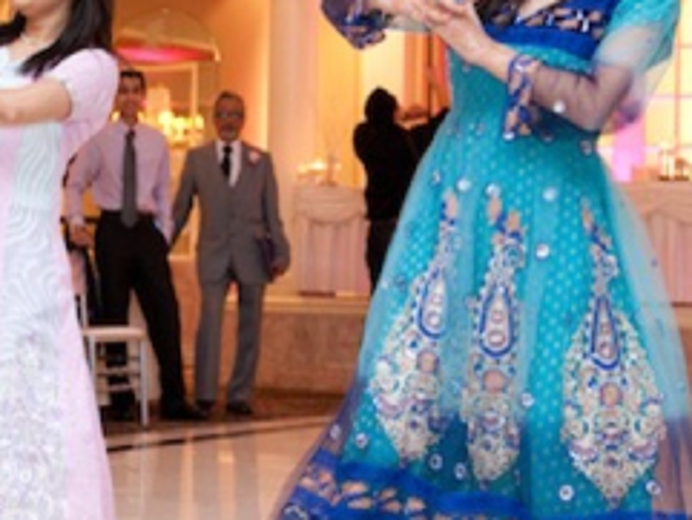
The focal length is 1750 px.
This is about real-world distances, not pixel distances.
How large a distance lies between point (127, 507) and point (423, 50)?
8.03 metres

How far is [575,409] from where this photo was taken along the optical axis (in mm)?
2783

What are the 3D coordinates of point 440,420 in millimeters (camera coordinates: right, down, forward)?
(152, 261, 2858)

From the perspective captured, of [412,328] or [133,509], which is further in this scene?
[133,509]

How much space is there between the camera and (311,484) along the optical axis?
2925 mm

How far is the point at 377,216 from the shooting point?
937cm

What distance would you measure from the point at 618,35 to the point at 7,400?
1280mm

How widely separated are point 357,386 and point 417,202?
33 cm

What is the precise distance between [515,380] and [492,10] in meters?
0.64

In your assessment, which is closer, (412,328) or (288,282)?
(412,328)

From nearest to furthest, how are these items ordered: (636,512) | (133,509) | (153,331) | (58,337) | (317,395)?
(636,512)
(58,337)
(133,509)
(153,331)
(317,395)

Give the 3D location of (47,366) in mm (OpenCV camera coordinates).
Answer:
(-560, 200, 3244)

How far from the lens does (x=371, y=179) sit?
9.36 m

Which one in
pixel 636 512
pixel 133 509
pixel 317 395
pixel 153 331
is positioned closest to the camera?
pixel 636 512

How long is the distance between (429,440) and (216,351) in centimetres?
629

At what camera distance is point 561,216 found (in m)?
2.87

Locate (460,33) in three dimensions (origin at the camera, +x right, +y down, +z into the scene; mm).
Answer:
(181, -361, 2803)

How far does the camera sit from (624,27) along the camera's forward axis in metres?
2.83

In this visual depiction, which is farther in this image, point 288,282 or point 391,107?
point 288,282

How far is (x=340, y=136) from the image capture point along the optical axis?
13473 mm

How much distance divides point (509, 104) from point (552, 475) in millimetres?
592

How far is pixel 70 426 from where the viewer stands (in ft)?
10.6

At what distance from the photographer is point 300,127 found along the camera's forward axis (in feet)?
38.7
